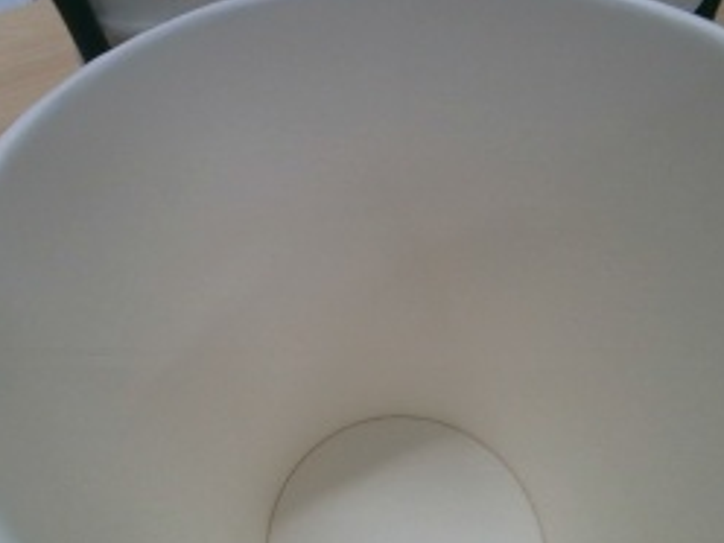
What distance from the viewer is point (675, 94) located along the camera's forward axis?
0.08 meters

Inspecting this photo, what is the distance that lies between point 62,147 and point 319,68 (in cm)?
3.5

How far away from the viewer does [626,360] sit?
9.3 centimetres

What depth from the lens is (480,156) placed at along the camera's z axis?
9.2cm

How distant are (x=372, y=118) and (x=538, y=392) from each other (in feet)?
0.18

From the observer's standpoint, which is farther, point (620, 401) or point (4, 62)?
point (4, 62)

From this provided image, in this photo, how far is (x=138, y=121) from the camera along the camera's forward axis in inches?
3.11

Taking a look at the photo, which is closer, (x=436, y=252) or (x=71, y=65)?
(x=436, y=252)

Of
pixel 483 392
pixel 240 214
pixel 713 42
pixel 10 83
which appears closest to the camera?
pixel 713 42

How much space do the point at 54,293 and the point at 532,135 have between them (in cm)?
6.5

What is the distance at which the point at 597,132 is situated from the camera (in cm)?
8.4

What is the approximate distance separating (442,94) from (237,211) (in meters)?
0.03

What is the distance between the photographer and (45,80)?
1.009ft

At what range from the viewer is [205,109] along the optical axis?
84 millimetres

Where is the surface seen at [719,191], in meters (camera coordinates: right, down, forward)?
(0.042, -0.010, 0.076)

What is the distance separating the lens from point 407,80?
88 millimetres

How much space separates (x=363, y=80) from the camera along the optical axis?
0.09 meters

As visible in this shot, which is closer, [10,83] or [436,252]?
[436,252]

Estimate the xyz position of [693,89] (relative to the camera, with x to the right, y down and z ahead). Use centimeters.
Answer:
(3.8, -2.1, 7.5)

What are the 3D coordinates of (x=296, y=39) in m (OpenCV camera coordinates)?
(-0.009, -0.031, 0.084)

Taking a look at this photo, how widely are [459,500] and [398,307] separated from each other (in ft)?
0.14

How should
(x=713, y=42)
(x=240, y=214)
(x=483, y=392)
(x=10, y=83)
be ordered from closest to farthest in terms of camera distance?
(x=713, y=42) < (x=240, y=214) < (x=483, y=392) < (x=10, y=83)

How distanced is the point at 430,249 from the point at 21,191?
0.06 m
